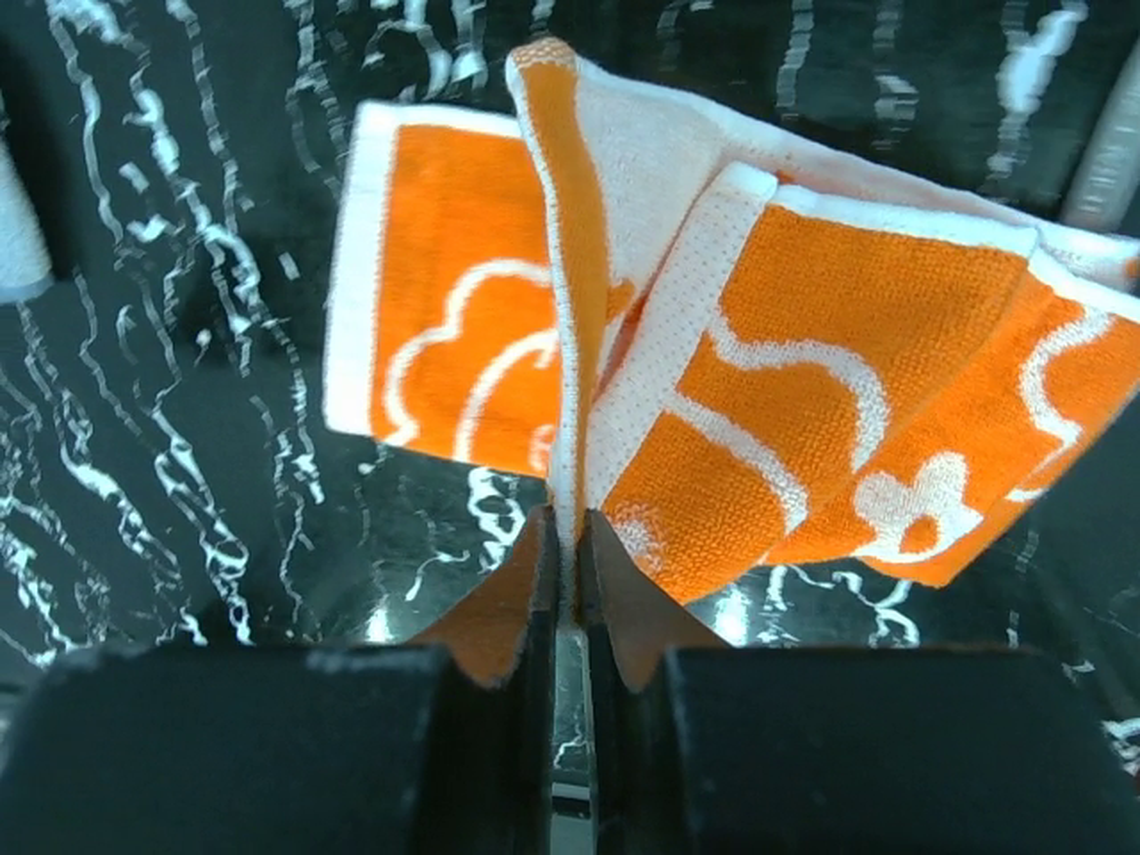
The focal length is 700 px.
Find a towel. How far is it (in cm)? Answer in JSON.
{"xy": [773, 348], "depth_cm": 20.5}
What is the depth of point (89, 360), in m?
0.323
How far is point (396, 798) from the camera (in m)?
0.037
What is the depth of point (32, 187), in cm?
28.5
